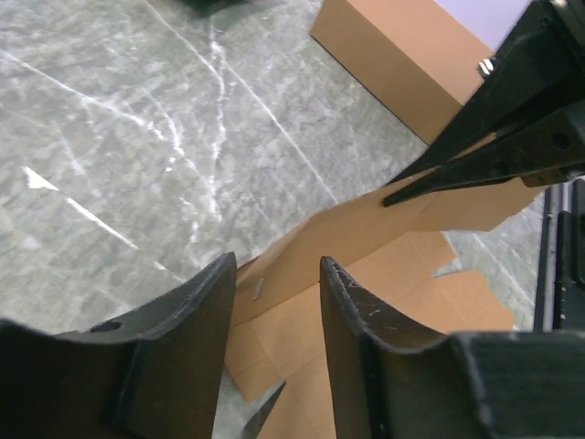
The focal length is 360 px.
The point at x=230, y=400 is more remote from the camera than the point at x=215, y=298 by 12.0 centimeters.
Between the point at x=215, y=298 and the point at x=230, y=400, the distance is 15.1 centimeters.
Measured point to point, the point at x=93, y=280 and the point at x=431, y=105 are 38.0 centimeters apart.
The real-world distance between the point at x=151, y=206 and the point at x=256, y=312 is approximately 11.3 centimeters.
Measured from the camera, the point at x=275, y=15 is 46.2 centimeters away.
Seen from the camera, the point at x=151, y=206 lies at a depth of 27.2 centimeters.
Measured from the camera, the point at x=431, y=105 is 40.8 centimeters away.
The camera depth at the point at x=93, y=280 is 23.2 centimeters.
